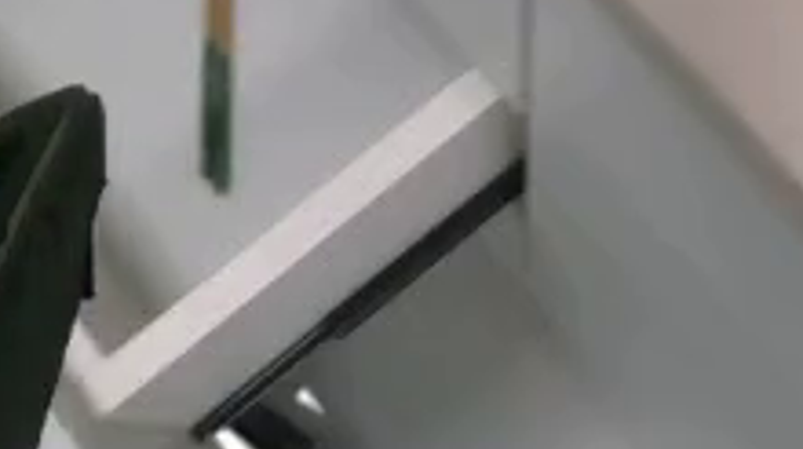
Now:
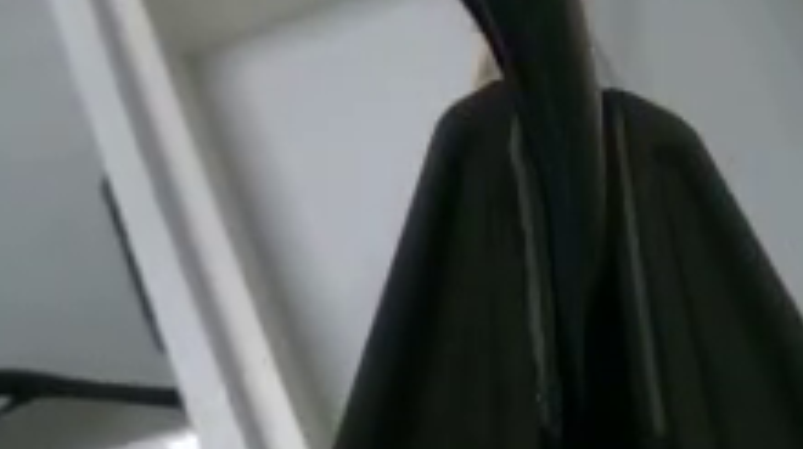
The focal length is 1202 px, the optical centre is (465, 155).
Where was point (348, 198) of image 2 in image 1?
[104, 73]
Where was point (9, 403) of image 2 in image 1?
out of view
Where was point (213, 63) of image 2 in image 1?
out of view
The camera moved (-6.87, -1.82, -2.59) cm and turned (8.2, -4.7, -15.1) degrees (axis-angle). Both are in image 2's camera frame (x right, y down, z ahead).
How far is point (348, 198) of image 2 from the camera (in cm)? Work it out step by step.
In image 1: (104, 73)
Lens distortion: small
Without the rotation = (104, 73) rotated by (-8.2, 4.7, 15.1) degrees = (220, 167)
Shift in x = 220 − 348 = -128 px
Pixels from centre = 220 − 465 = -245 px
Depth = (focal length × move right − pixels from centre × move ahead) ÷ shift = (1202 × (-6.87) − (-245) × (-2.59)) ÷ (-128) = (-8257.74 − 634.55) ÷ (-128) = -8892.29 ÷ (-128) = 69.5 cm
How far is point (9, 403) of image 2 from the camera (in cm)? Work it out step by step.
In image 1: out of view, so can't triangulate
Estimated depth ≈ 85.1 cm
